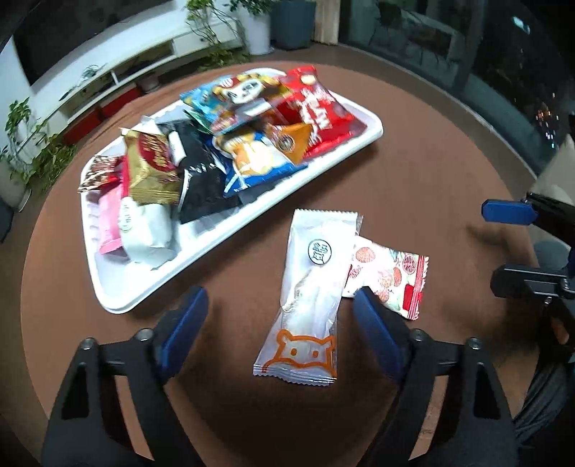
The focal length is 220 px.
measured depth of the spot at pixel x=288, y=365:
11.4 centimetres.
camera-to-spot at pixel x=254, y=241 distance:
16.0 centimetres.
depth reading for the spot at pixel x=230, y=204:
15.1 centimetres.
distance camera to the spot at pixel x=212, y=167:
15.4 centimetres.
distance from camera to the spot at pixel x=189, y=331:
8.5 centimetres.
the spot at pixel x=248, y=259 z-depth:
15.3 centimetres.
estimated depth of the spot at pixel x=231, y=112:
16.2 centimetres.
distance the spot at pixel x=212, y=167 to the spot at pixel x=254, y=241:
6.3 centimetres.
